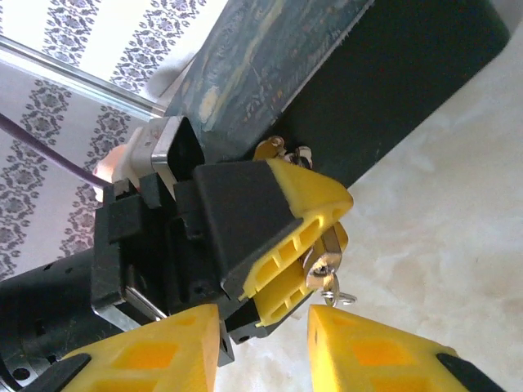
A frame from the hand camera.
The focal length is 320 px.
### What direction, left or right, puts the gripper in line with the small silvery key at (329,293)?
Right.

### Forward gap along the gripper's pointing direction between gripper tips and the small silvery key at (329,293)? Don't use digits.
Five centimetres.

